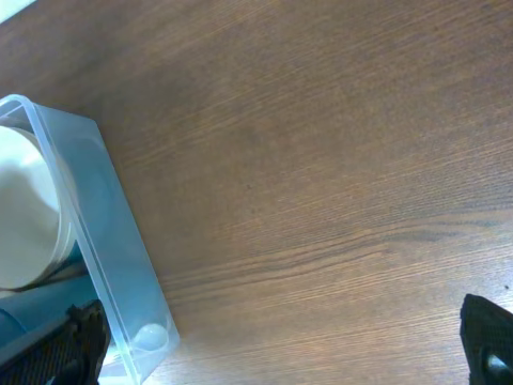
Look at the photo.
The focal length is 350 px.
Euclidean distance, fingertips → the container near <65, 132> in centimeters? 35.5
